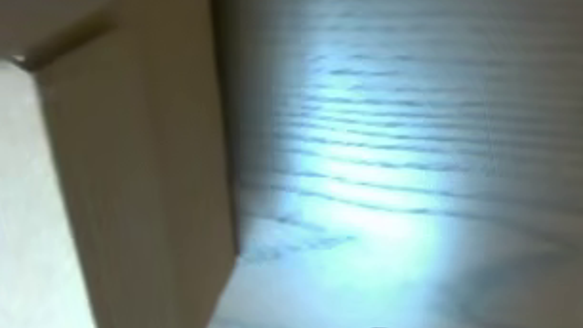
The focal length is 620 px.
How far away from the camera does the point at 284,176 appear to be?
0.244m

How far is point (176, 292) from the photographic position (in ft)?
0.679

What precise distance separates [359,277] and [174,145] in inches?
4.15

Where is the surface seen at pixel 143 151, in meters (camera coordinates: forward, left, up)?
(0.177, 0.040, 0.004)

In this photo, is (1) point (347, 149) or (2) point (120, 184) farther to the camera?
(1) point (347, 149)

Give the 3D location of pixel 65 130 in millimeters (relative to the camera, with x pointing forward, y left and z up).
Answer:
(141, 49, 7)

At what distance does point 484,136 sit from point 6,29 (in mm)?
151

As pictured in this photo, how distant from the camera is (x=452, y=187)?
0.228 meters

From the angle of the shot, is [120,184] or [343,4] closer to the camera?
[120,184]

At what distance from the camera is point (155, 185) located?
0.187m

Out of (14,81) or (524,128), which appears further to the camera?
(524,128)

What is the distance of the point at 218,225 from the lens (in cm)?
24.4

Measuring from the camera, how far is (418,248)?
0.808 ft

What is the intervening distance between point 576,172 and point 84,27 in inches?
6.57

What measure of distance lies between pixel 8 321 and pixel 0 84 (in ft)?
0.222

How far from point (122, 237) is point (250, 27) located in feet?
0.283

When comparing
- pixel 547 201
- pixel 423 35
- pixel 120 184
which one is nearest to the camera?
pixel 120 184

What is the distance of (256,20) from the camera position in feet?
0.700

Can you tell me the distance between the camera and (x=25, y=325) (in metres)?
0.163

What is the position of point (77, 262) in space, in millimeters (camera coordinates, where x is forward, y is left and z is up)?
(150, 49, -23)

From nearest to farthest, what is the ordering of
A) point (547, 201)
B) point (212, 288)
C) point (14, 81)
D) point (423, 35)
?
1. point (14, 81)
2. point (423, 35)
3. point (547, 201)
4. point (212, 288)

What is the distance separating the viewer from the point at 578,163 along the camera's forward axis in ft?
0.692

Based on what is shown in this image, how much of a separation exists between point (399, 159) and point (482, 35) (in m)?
0.056
